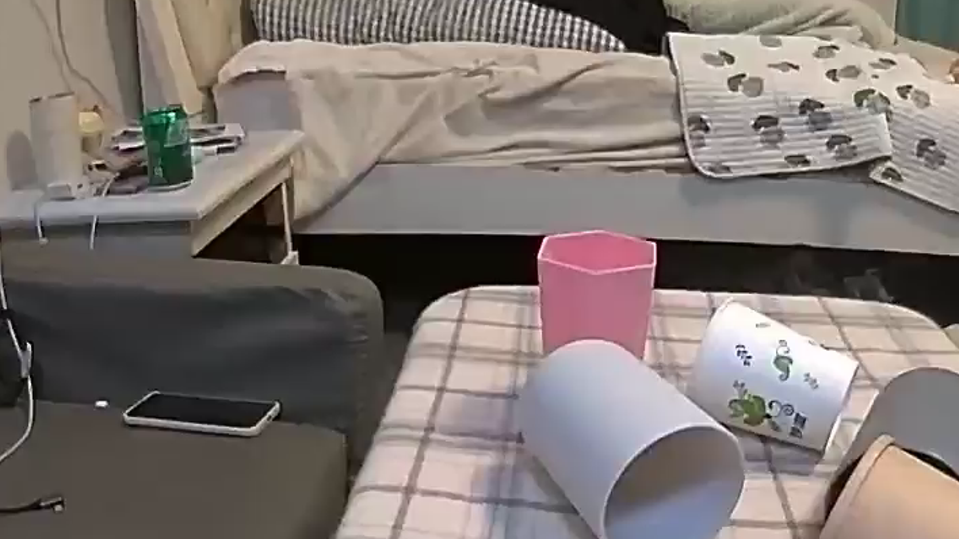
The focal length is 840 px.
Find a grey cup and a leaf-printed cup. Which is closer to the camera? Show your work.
Grey cup: at (936, 424), depth ≈ 33.1 cm
Leaf-printed cup: at (774, 377), depth ≈ 41.5 cm
Depths: 33.1 < 41.5
Closer to the camera: grey cup
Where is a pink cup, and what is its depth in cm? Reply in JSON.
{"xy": [598, 291], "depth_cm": 42.1}
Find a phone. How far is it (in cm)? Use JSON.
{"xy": [201, 413], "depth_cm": 83.2}
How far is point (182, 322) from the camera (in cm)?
83.8
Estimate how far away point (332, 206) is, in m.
1.547
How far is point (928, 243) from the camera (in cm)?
150.6
